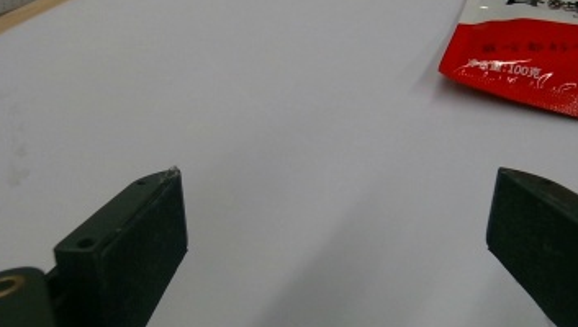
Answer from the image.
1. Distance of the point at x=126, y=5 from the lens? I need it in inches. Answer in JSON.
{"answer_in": 12.6}
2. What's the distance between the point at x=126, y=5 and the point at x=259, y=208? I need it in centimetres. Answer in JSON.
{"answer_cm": 25.1}
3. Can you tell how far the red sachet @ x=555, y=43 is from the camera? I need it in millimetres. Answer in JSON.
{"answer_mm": 194}
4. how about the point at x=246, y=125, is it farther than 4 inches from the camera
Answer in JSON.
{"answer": true}
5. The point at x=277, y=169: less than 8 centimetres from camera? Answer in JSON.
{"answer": false}
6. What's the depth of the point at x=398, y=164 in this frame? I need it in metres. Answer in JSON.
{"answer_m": 0.183}
